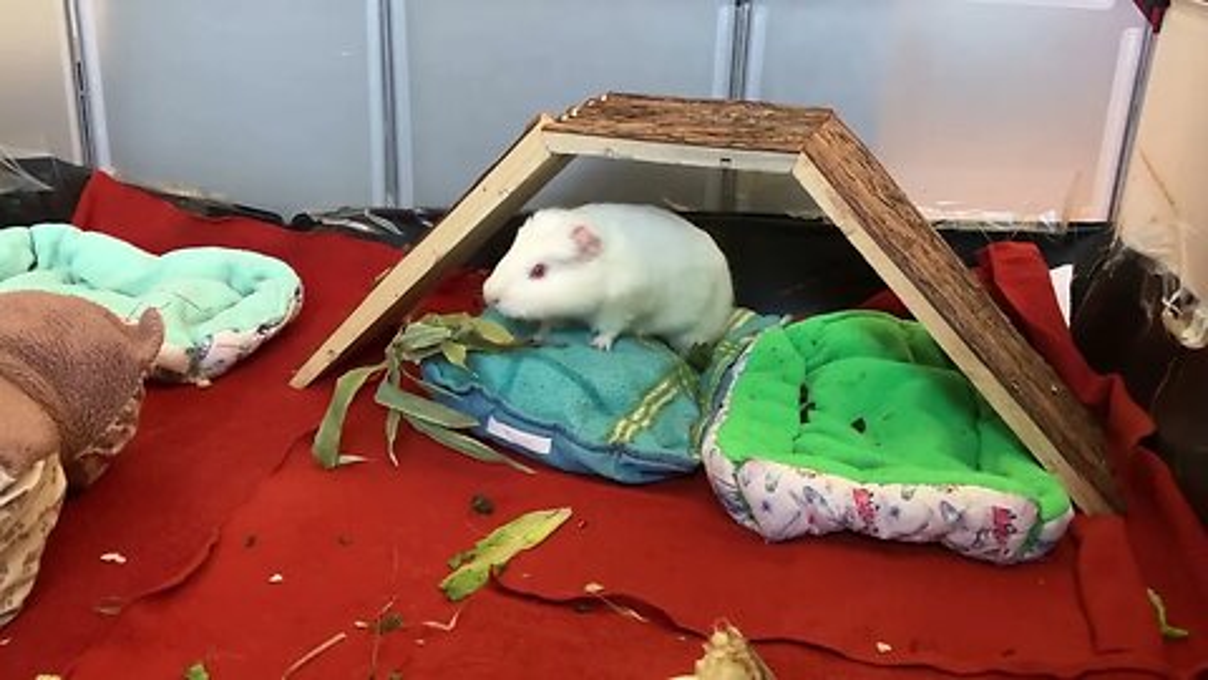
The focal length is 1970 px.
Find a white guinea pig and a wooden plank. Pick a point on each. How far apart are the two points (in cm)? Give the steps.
White guinea pig: at (615, 275), depth: about 186.1 cm
Wooden plank: at (955, 311), depth: about 167.7 cm
Difference in the image plane: about 29.0 cm
Depth difference = 186.1 - 167.7 = 18.4 cm
Straight-line distance = sqrt(difference in the image plane^2 + depth difference^2) = sqrt(29.0^2 + 18.4^2) = 34.3 cm
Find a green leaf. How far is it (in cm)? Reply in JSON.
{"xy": [499, 550], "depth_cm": 164.8}
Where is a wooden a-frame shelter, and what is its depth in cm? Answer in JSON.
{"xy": [844, 207], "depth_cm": 166.5}
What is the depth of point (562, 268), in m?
1.857
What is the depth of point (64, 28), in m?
2.264
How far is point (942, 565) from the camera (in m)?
1.651
